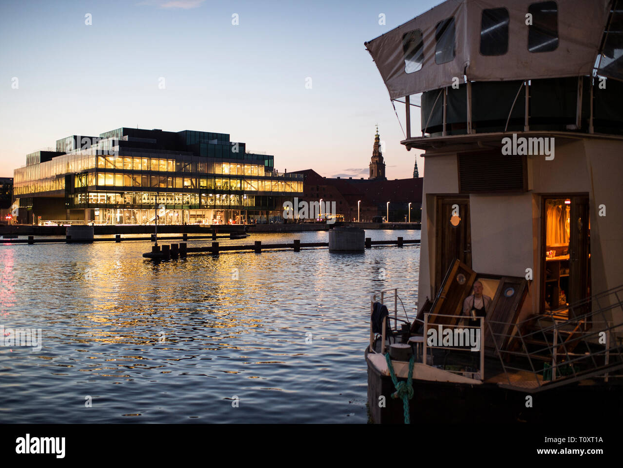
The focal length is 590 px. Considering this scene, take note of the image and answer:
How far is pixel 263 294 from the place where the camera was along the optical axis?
32.5m

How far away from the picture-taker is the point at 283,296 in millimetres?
32151

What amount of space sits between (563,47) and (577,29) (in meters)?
0.50

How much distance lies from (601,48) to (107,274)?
36.4 meters

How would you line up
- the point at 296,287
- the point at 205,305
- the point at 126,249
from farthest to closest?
the point at 126,249 > the point at 296,287 > the point at 205,305

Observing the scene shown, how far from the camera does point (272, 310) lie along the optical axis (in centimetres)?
2718

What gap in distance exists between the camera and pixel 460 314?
47.4ft

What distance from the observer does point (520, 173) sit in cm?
1370

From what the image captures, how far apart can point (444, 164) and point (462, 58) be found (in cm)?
289

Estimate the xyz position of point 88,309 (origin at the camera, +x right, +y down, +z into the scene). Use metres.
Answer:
(-10.25, 3.46, 27.29)

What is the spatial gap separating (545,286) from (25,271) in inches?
1565

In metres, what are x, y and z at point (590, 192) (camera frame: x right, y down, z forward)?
(6.12, -0.90, 13.05)

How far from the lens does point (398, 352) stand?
11.3 meters

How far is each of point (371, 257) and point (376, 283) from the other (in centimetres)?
2323

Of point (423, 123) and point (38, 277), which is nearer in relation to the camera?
point (423, 123)

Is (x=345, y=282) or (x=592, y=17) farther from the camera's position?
(x=345, y=282)

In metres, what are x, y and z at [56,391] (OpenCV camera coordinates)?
(-6.21, 3.83, 14.44)

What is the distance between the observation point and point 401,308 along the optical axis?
1046 inches

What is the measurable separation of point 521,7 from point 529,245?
5469mm

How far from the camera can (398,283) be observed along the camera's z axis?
1485 inches

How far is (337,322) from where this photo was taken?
79.3 ft

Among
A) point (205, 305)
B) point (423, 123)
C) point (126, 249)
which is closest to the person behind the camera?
point (423, 123)

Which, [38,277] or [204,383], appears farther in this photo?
[38,277]
